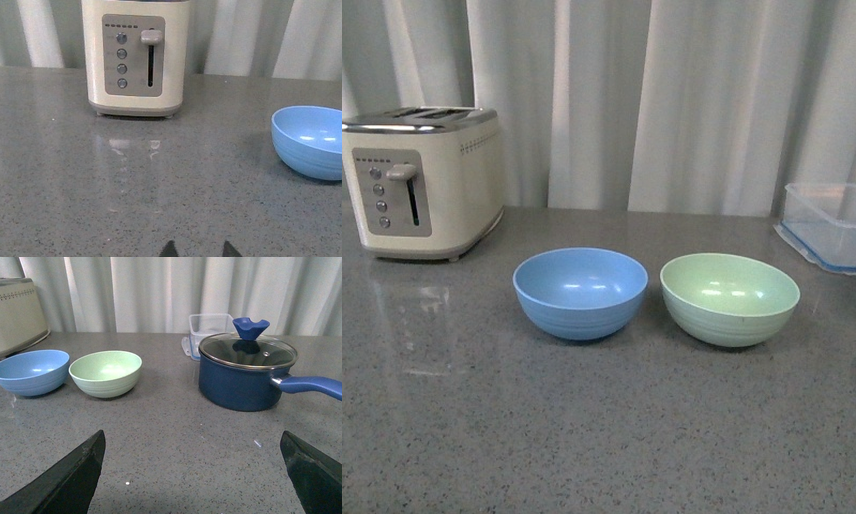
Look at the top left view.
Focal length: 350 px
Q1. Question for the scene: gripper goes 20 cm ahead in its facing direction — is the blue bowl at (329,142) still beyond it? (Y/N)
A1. Y

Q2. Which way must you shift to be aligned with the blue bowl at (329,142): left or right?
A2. Right

